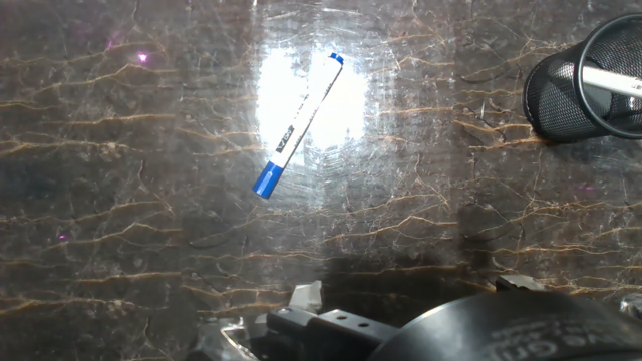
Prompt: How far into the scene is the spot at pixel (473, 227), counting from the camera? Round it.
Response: 0.42 meters

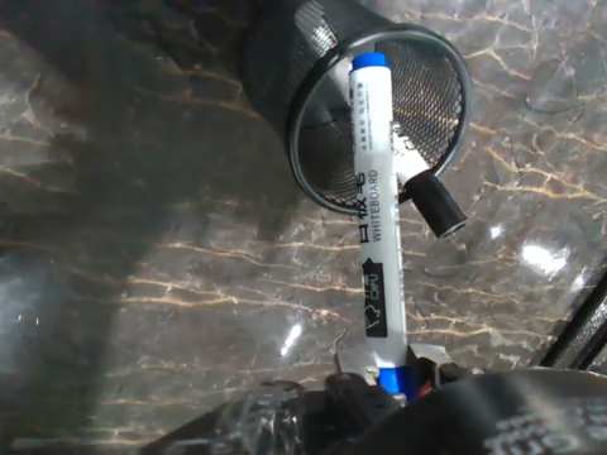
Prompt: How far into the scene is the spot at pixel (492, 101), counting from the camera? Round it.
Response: 0.38 meters

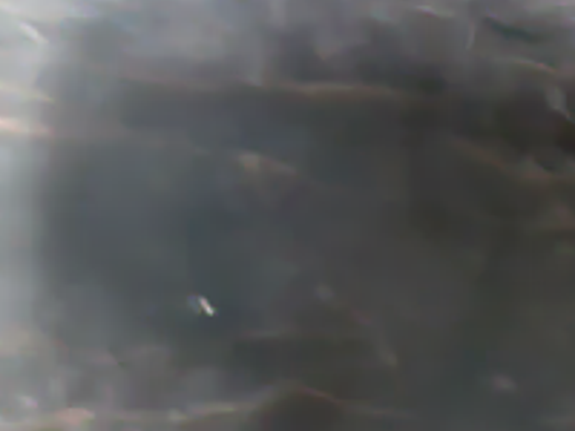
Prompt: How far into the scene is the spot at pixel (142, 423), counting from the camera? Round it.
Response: 0.43 meters

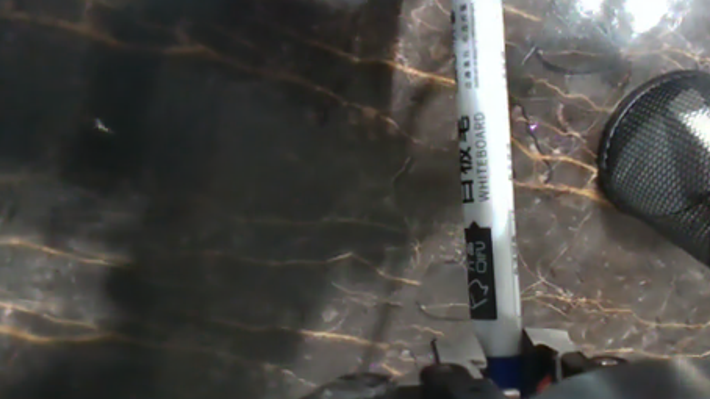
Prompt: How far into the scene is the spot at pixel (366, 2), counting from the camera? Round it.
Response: 0.31 meters

